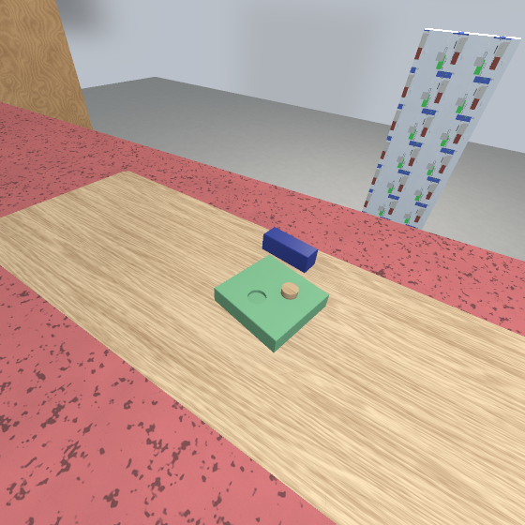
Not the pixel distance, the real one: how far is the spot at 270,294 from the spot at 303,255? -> around 65 millimetres
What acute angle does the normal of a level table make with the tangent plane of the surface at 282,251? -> around 0°
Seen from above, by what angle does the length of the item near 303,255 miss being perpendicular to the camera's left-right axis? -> around 54°
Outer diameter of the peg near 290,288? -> around 16 millimetres
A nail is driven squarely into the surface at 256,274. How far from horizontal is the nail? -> around 90°
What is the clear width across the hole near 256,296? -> around 18 millimetres
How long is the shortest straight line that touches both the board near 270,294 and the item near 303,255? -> around 18 millimetres
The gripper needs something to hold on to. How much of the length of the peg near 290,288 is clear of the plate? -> around 7 millimetres
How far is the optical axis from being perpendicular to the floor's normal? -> around 41°
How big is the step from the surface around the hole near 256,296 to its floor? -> around 4 millimetres
